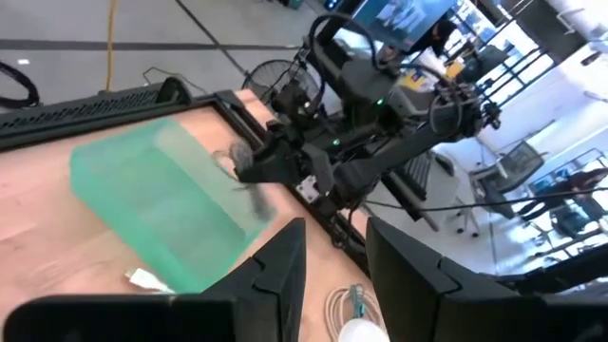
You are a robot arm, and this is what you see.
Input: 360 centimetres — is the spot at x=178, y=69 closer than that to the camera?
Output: Yes.
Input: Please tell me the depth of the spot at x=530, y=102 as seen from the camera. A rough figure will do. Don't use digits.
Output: Three hundred eighty-six centimetres.
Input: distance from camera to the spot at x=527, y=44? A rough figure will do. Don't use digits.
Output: Three hundred sixty-eight centimetres.
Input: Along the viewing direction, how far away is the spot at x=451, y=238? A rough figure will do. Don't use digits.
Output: Three hundred five centimetres.
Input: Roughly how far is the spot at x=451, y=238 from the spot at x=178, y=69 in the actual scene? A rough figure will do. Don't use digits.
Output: Two hundred eighty-eight centimetres.
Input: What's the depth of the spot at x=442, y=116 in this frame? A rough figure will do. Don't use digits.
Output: Fifty centimetres.
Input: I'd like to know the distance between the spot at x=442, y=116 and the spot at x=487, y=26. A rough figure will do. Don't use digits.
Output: Four hundred fifteen centimetres.
